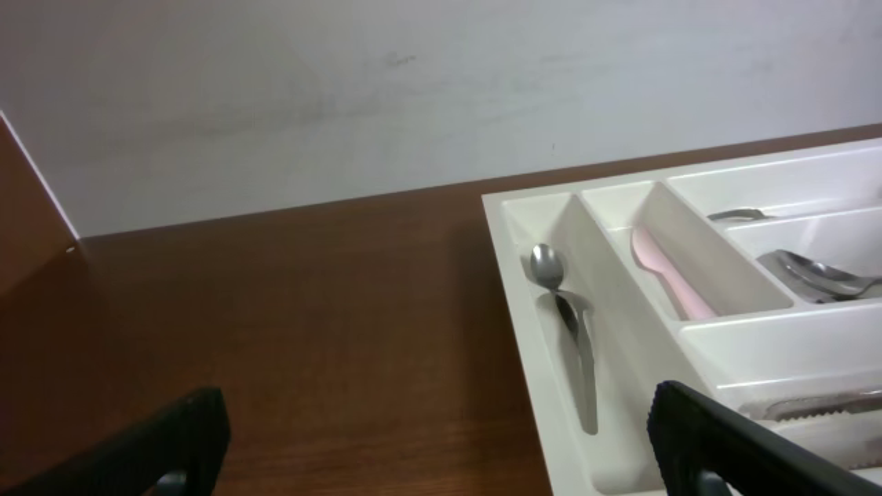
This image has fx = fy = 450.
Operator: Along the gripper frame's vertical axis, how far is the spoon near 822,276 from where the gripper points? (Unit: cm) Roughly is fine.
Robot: down: 10 cm
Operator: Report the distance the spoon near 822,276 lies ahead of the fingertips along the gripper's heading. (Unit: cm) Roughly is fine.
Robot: about 23 cm
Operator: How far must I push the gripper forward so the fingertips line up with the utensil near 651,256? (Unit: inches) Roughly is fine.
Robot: about 12 in
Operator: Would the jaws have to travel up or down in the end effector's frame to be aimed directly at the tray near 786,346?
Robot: down
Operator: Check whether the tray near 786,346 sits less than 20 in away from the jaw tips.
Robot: yep
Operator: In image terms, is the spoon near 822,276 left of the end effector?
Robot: nope
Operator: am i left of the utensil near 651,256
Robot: yep
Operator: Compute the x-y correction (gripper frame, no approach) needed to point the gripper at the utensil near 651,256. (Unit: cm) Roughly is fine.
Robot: right: 19 cm / down: 11 cm
